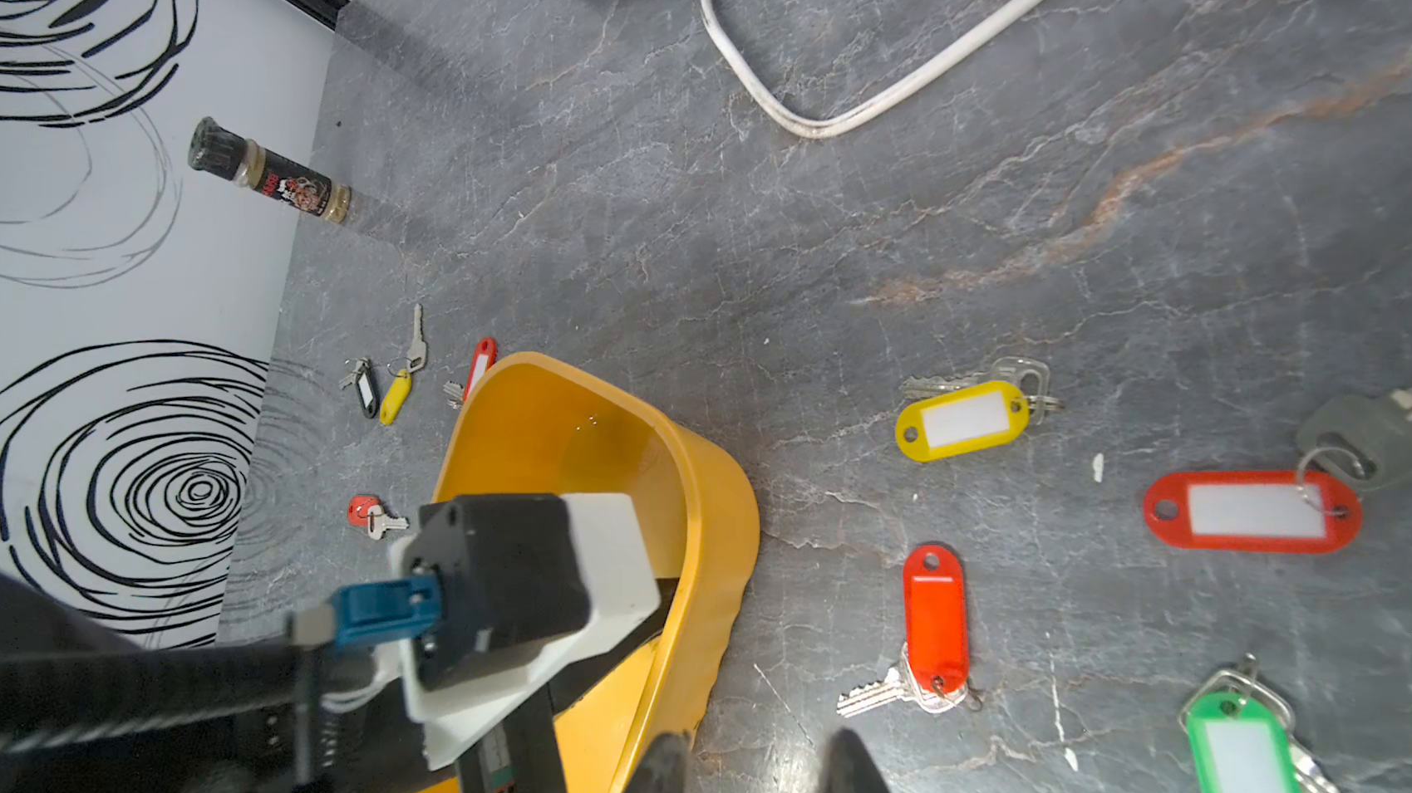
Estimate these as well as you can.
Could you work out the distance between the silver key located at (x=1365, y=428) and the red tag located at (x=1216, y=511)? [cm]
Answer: 4.1cm.
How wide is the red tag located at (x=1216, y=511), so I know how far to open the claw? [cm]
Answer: 2.2cm.
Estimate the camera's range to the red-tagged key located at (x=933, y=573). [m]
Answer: 0.211m.
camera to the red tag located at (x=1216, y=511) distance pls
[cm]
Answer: 16.9cm.
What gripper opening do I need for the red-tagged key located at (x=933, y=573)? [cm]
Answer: 2.2cm.
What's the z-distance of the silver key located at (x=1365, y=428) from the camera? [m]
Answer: 0.155m.
